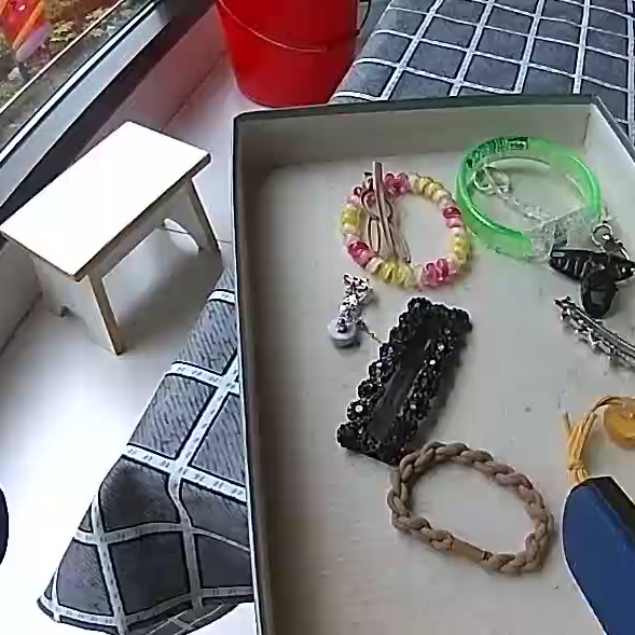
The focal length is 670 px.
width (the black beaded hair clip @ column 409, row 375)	30 millimetres
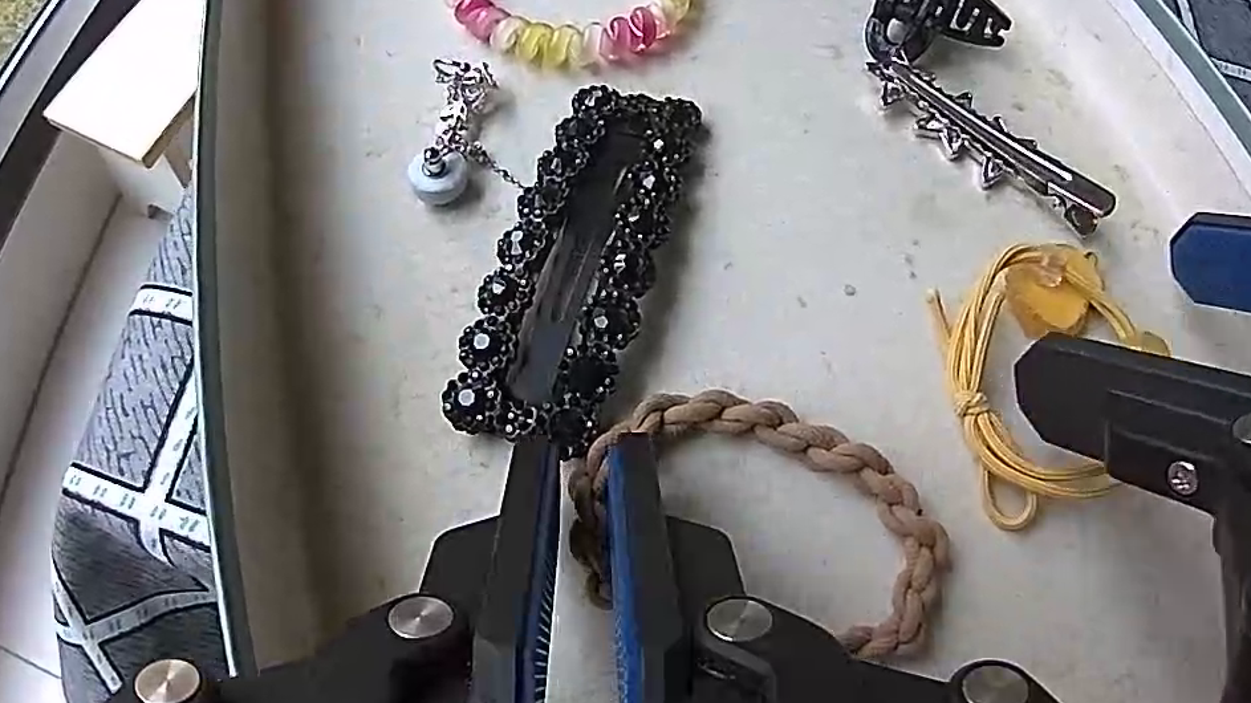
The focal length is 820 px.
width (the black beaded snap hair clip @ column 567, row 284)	28 millimetres
